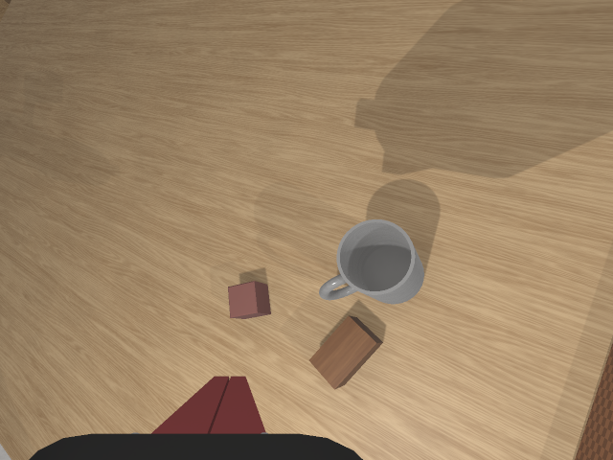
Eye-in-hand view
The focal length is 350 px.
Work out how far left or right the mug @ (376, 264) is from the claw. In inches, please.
5.3in to the right
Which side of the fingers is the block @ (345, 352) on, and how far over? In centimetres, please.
9.0cm to the right
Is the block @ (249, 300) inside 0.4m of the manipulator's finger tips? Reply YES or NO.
YES
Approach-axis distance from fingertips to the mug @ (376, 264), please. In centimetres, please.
25.3cm
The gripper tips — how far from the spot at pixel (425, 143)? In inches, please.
14.7in
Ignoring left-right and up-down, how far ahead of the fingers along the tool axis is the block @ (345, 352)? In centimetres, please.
20.3cm
